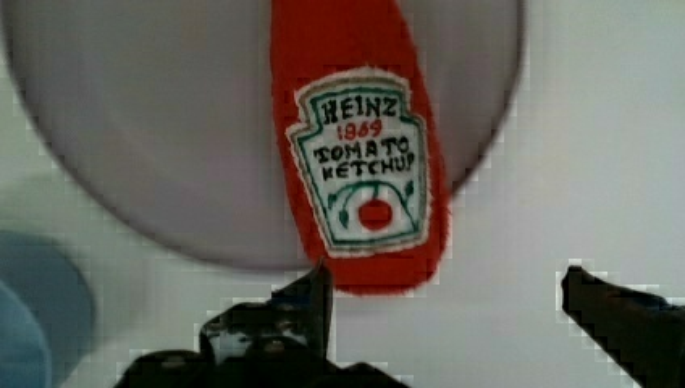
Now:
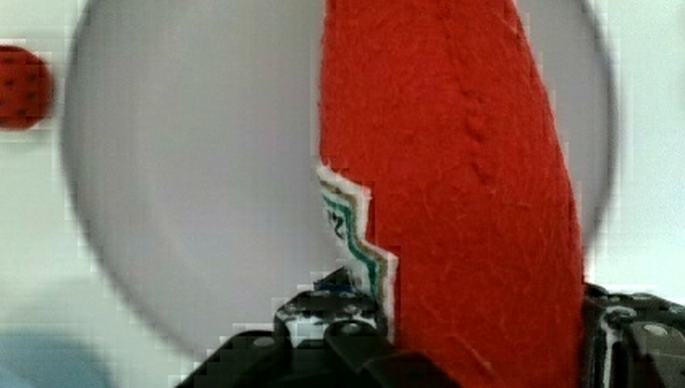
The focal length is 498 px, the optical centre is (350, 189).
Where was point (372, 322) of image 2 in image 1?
on the gripper
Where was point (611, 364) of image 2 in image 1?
on the gripper
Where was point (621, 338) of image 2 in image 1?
on the gripper
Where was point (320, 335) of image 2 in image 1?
on the gripper
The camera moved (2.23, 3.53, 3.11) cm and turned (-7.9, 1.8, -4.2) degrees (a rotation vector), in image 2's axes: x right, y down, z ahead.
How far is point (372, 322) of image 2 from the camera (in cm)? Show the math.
Same point in image 1: it moves with the camera, so can't triangulate
Depth by eye: about 11.5 cm
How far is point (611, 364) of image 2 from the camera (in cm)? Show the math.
Same point in image 1: it moves with the camera, so can't triangulate
Depth by eye: about 12.5 cm
